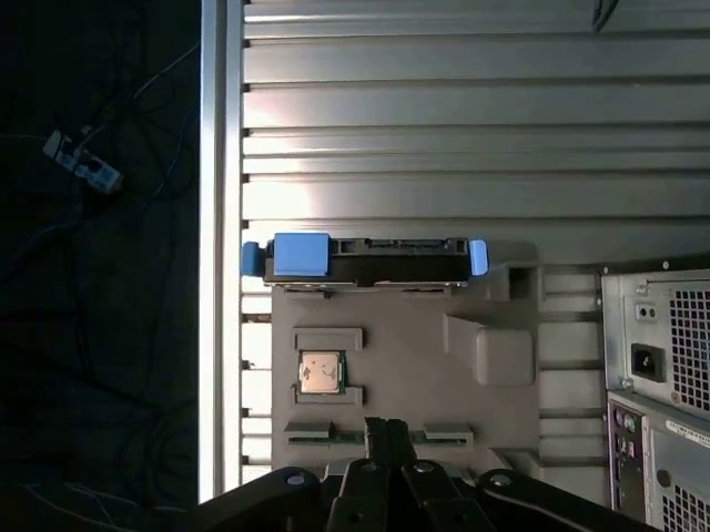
pixel 93,388 depth from viewpoint:
117.9 centimeters
pixel 322,329 depth from viewpoint:
35.1 centimeters
pixel 640,102 depth from viewpoint:
36.5 centimeters
pixel 37,505 depth from viewpoint:
119.0 centimeters
pixel 46,509 depth from viewpoint:
119.0 centimeters
pixel 296,187 depth from viewpoint:
37.3 centimeters
3D distance between pixel 93,388 and pixel 46,509:
36.2 centimeters
